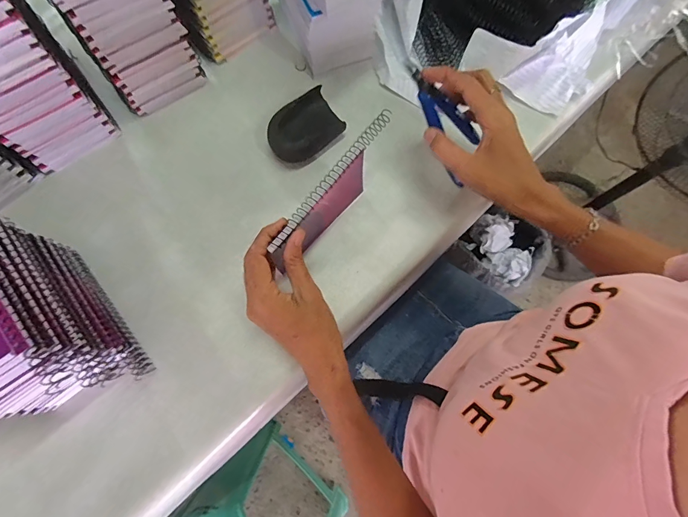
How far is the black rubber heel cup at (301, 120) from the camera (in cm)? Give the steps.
Edge pixels: (271, 150), (331, 110)
Physical span ≈ 8.4 cm
Apparent span = sqrt((331 - 271)^2 + (150 - 110)^2) = 72 px
Focal length ≈ 370 px
Depth = focal length * physical span / apparent span = 370 * 8.4 / 72 = 43.2 cm
